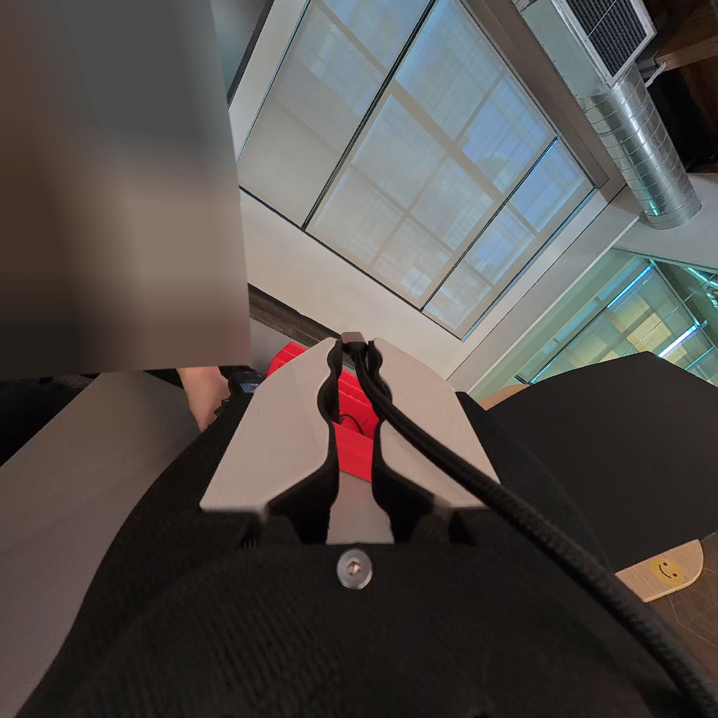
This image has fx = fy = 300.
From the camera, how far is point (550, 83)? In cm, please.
Maybe 253.1 centimetres.
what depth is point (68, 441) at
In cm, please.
35.3 centimetres, roughly.
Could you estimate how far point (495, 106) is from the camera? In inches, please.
That's 103.5 inches.
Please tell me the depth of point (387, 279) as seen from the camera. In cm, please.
Roughly 324.6 centimetres from the viewpoint.
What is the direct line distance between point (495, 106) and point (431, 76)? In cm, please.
My estimate is 63.4 centimetres.
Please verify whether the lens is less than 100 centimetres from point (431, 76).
No
